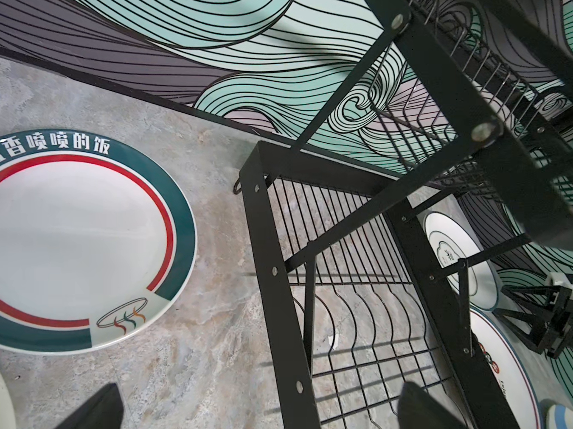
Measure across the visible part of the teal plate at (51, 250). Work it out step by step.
Physical size ≈ 18.9 cm
Edge pixels: (51, 129), (51, 354)
Size in pixels = 354 - 129 = 225 px
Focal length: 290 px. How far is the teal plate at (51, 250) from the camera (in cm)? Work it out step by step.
Depth = focal length * physical size / size in pixels = 290 * 18.9 / 225 = 24.4 cm
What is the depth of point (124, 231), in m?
0.273
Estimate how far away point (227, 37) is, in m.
0.372
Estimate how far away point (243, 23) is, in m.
0.363
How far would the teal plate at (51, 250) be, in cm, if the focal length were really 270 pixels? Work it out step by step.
Depth = focal length * physical size / size in pixels = 270 * 18.9 / 225 = 22.7 cm
